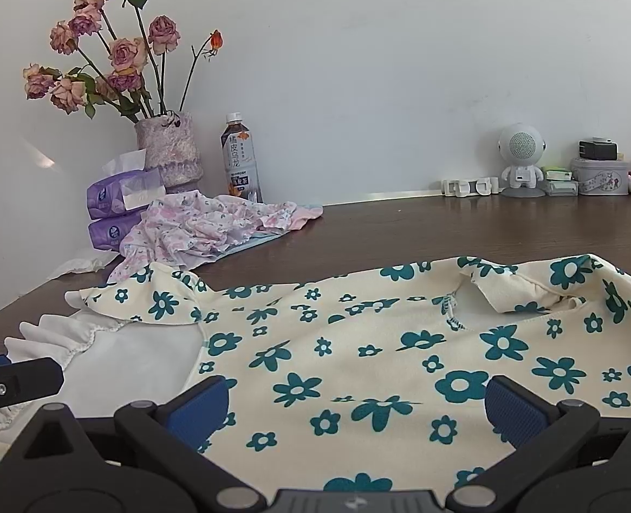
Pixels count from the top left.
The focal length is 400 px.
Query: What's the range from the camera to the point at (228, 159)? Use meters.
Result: ~0.764 meters
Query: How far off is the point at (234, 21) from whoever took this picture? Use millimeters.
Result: ~737 millimeters
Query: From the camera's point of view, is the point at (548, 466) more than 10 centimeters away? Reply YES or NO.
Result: NO
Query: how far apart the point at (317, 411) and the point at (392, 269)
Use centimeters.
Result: ~17.0 centimeters
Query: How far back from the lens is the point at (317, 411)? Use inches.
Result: ~7.6 inches
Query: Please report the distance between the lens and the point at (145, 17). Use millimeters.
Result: ~777 millimeters
